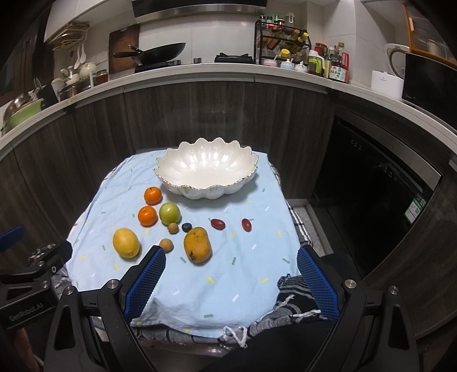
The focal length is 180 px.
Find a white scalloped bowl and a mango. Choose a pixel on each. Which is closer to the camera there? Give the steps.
White scalloped bowl: at (206, 172), depth ≈ 53.9 cm
Mango: at (198, 244), depth ≈ 29.6 cm
Comparison: 29.6 < 53.9
Closer to the camera: mango
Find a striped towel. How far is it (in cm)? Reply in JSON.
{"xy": [294, 298], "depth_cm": 21.0}
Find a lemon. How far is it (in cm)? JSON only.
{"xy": [126, 242], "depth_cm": 27.4}
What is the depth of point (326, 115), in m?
0.715
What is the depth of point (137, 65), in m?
0.882
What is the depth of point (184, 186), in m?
0.368
